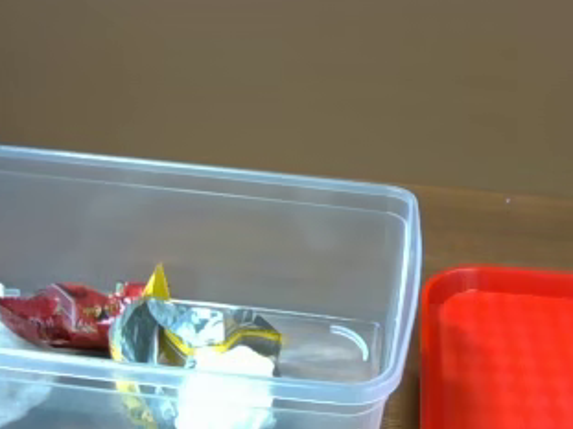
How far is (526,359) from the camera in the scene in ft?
1.17

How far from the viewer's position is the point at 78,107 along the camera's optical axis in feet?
2.12

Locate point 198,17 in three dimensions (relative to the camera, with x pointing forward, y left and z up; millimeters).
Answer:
(578, 76, 178)

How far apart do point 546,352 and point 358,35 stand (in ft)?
1.09

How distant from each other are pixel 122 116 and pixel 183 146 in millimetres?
64

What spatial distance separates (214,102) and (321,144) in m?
0.11

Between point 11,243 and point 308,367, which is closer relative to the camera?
point 308,367

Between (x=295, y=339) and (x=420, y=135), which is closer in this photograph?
(x=295, y=339)

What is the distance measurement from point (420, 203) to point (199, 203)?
250 millimetres

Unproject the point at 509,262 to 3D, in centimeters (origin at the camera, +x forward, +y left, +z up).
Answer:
(46.7, -18.3, -3.9)

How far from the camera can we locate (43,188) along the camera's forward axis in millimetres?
414

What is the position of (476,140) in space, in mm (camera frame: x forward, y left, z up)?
(569, -186, 73)

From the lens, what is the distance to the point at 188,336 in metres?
0.33

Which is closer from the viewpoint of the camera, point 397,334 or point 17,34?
point 397,334

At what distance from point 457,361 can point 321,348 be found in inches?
3.40

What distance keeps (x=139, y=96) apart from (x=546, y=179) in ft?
1.35

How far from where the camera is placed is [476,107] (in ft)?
1.82

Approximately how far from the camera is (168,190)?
393mm

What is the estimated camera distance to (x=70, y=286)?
1.263ft

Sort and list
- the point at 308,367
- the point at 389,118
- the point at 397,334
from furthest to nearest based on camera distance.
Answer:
the point at 389,118 > the point at 308,367 > the point at 397,334

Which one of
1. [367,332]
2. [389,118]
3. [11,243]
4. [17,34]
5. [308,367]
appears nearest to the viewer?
[308,367]

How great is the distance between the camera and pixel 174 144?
64.1cm

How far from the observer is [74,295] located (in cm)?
38.3
